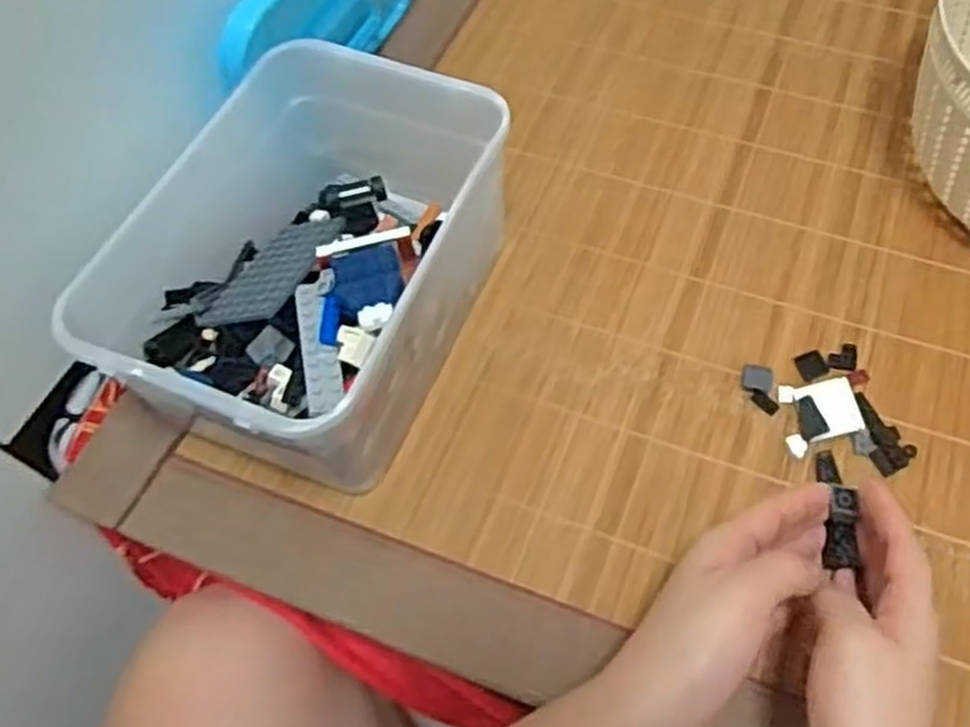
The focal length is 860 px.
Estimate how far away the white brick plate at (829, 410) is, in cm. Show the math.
Endpoints: (785, 441), (863, 417)
Real size ≈ 4.5 cm
Apparent size = sqrt((863 - 785)^2 + (441 - 417)^2) = 82 px
Depth = focal length * real size / apparent size = 860 * 4.5 / 82 = 47.2 cm
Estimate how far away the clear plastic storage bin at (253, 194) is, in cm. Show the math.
Endpoints: (420, 70), (224, 442)
Real size ≈ 23.2 cm
Apparent size = sqrt((420 - 224)^2 + (442 - 70)^2) = 420 px
Depth = focal length * real size / apparent size = 860 * 23.2 / 420 = 47.5 cm
